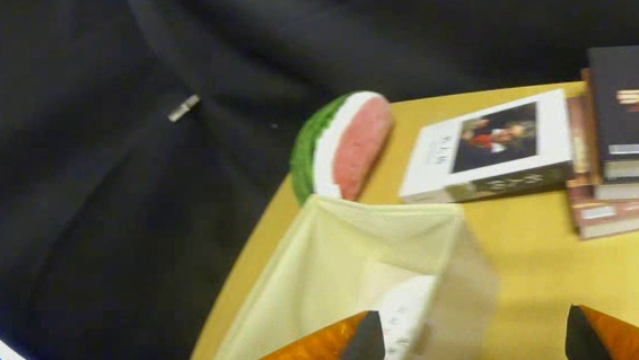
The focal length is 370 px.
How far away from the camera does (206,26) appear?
971mm

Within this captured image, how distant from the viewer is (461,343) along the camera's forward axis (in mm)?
322

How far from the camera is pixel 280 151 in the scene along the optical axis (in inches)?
47.30

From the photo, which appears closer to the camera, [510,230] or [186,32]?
[510,230]

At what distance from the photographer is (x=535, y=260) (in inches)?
15.29

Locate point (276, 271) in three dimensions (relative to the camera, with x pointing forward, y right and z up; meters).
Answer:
(0.408, -0.055, -0.114)

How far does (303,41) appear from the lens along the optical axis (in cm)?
89.4

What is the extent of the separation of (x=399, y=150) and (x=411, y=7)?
369 mm

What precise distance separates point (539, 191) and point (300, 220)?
0.330 meters

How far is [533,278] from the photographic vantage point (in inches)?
14.71

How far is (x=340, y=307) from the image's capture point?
476 mm

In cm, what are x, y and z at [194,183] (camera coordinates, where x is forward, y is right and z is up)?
(111.3, -39.6, -1.3)

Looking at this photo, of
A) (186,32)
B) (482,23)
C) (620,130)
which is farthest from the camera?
(186,32)

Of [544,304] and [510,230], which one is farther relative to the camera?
[510,230]

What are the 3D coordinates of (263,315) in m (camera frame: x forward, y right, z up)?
(0.392, -0.075, -0.168)

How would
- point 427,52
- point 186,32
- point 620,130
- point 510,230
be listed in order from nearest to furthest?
point 620,130 < point 510,230 < point 427,52 < point 186,32

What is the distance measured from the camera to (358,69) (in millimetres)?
901

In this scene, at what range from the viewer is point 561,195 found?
0.424 meters

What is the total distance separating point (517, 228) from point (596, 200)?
0.119 metres

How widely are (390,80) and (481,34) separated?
0.880 ft

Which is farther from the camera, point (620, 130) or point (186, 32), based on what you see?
point (186, 32)

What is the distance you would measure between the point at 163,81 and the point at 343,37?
587mm

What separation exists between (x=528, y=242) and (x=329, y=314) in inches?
11.22
